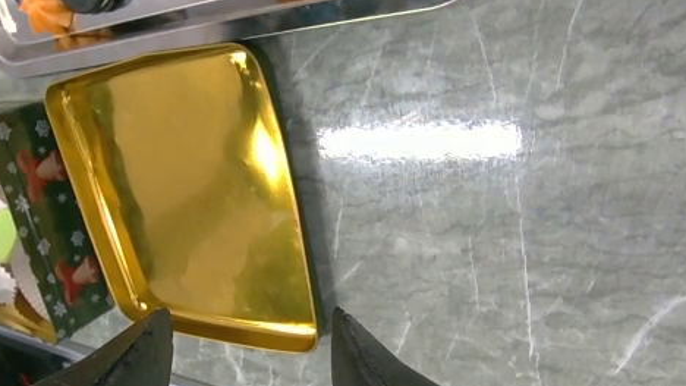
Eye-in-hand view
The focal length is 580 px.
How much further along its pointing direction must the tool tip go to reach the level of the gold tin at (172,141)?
The gold tin at (172,141): 18.6 cm.
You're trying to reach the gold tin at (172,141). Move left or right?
Left, that's it.
